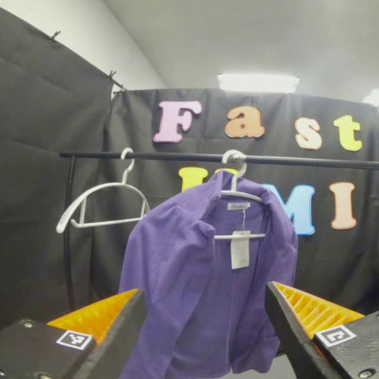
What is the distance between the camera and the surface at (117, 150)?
approx. 136 cm
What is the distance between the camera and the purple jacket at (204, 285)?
approx. 36 cm
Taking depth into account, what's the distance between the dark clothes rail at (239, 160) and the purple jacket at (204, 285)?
approx. 30 cm
